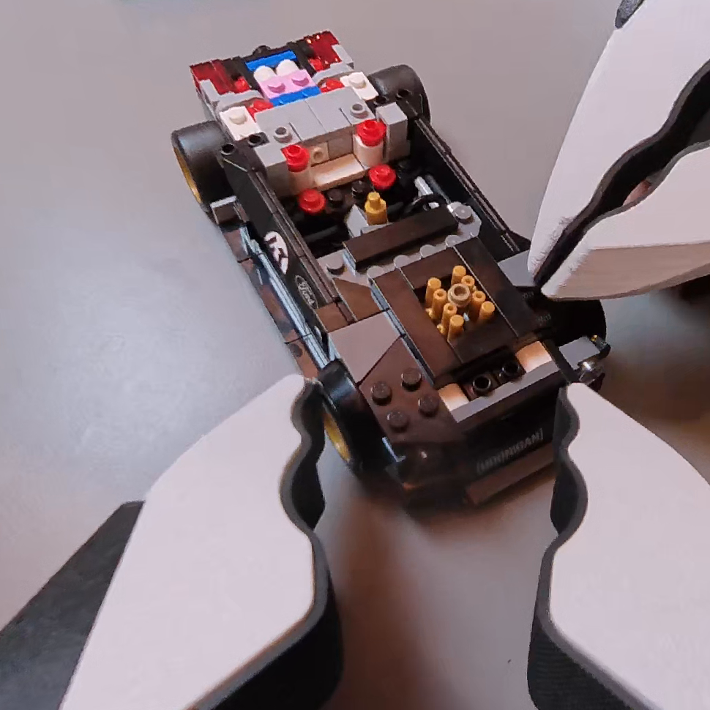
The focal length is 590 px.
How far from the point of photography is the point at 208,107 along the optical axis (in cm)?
20.7

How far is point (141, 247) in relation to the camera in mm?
199

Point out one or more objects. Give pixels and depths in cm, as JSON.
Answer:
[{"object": "black lego car", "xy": [386, 259], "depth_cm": 16.1}]

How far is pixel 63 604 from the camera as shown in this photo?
2.98 inches

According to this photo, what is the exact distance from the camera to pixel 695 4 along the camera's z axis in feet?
0.40

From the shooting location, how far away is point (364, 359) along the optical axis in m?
0.14

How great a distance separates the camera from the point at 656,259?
126mm

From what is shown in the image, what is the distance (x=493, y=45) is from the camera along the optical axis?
0.824 ft
